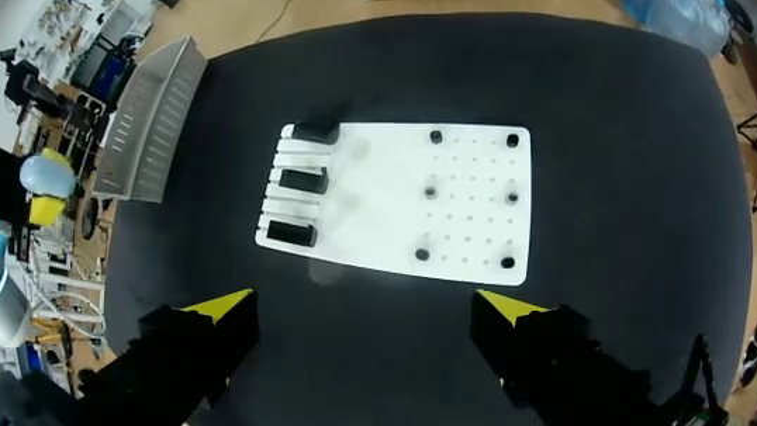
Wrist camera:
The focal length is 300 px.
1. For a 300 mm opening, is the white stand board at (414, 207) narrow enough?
yes
